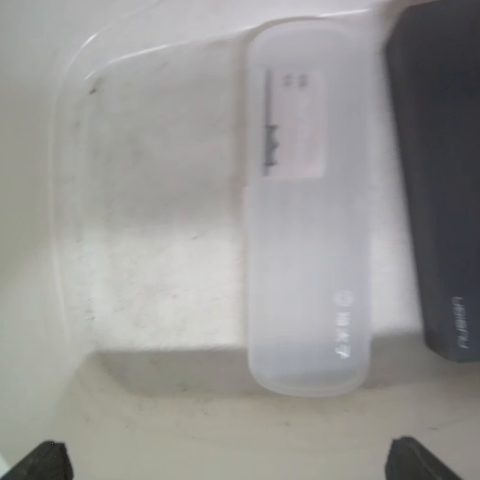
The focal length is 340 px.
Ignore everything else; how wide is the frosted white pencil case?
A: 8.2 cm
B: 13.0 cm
A: 8.2 cm

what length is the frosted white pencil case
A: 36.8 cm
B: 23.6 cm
B: 23.6 cm

